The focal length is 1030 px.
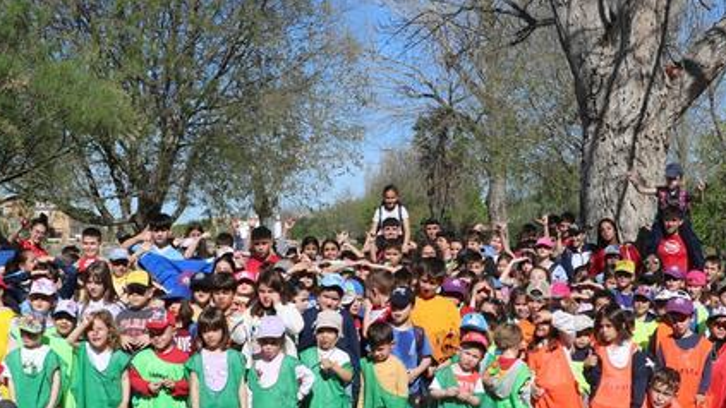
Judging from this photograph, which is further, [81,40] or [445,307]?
[81,40]

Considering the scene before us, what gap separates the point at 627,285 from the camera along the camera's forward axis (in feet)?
29.4

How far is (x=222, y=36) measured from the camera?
2225cm

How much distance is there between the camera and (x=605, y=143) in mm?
11508

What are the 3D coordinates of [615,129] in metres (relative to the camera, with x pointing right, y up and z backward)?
(2.77, 0.81, -11.38)

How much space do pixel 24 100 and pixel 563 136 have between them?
649 inches

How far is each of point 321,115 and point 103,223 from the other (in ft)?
18.4

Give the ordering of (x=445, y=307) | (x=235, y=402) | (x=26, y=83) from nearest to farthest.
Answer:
(x=235, y=402) → (x=445, y=307) → (x=26, y=83)

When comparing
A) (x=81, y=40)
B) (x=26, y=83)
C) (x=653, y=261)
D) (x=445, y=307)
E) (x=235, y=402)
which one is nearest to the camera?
(x=235, y=402)

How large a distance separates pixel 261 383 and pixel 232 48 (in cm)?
1658

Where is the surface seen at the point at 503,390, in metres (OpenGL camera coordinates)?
(0.96, -1.27, -6.96)

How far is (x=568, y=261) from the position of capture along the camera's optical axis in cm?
1066

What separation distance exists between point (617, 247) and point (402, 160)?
2500cm

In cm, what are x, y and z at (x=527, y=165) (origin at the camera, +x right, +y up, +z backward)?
(462, 107, -2905)

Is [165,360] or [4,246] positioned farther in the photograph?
[4,246]

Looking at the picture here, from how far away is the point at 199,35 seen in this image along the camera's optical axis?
21927 millimetres

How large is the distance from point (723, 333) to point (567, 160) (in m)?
21.9

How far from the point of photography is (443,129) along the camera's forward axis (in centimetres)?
2953

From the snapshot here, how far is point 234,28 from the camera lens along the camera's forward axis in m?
22.3

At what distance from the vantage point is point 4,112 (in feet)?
52.5

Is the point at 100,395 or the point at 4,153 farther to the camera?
the point at 4,153

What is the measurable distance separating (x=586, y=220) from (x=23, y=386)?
22.4ft

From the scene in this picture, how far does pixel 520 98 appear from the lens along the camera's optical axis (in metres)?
28.2
